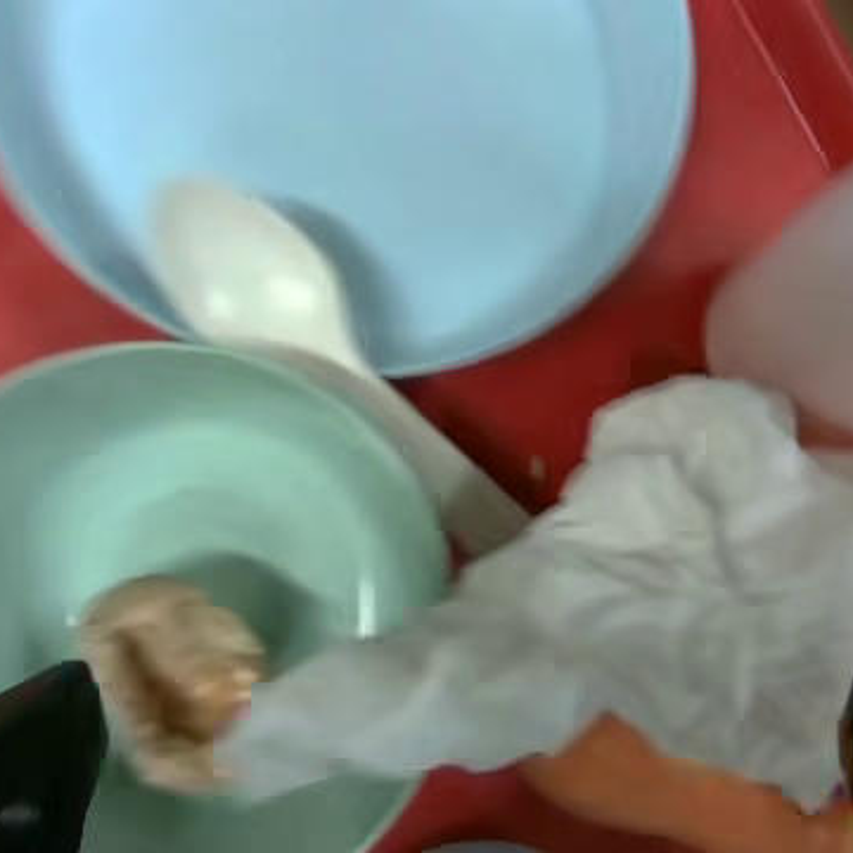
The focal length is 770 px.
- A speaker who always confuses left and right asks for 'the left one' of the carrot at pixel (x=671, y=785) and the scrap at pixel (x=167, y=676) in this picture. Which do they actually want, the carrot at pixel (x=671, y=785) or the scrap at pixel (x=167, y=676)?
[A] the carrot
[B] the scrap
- [A] the carrot
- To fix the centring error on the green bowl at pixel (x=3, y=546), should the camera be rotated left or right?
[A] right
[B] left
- [B] left
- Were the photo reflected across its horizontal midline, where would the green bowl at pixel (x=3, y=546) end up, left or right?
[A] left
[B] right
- [A] left
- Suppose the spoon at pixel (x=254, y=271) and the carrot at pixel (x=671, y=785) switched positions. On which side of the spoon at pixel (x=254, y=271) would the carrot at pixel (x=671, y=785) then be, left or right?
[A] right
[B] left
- [B] left
